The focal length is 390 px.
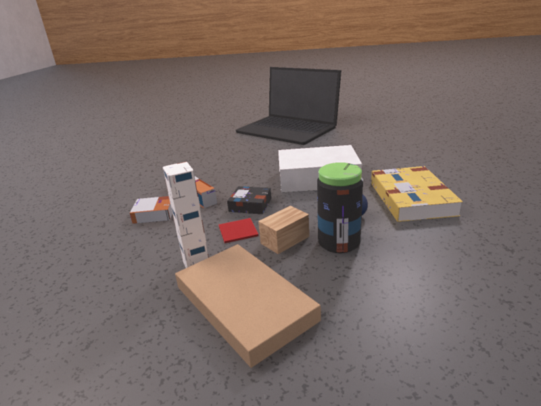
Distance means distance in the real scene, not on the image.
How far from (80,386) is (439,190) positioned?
0.74 m

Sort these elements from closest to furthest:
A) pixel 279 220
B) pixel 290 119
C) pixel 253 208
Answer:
1. pixel 279 220
2. pixel 253 208
3. pixel 290 119

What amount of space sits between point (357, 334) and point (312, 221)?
0.32 m

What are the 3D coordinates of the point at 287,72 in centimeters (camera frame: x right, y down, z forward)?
(6.2, -48.8, 145.1)

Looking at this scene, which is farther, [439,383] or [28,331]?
[28,331]

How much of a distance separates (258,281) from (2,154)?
1.26m

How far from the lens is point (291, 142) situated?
128.0 cm

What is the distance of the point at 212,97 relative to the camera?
2005 mm

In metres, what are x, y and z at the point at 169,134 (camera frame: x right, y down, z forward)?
(-0.383, -0.260, 1.471)

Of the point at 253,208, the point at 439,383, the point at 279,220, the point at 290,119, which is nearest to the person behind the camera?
the point at 439,383

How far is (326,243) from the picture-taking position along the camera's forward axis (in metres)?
0.71

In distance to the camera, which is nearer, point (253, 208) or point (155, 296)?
point (155, 296)

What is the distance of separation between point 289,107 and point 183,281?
3.315ft

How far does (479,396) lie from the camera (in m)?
0.45

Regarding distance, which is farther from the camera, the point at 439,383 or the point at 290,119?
the point at 290,119

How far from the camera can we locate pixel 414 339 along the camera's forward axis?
530mm

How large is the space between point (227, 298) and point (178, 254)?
208mm

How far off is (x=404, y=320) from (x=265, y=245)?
0.29 m

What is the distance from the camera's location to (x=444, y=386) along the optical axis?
0.47 m

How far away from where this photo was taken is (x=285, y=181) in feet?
3.10

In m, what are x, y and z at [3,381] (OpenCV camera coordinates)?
(-0.356, 0.237, 0.517)

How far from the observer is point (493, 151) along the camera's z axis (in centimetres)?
109.4

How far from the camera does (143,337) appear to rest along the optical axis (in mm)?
568
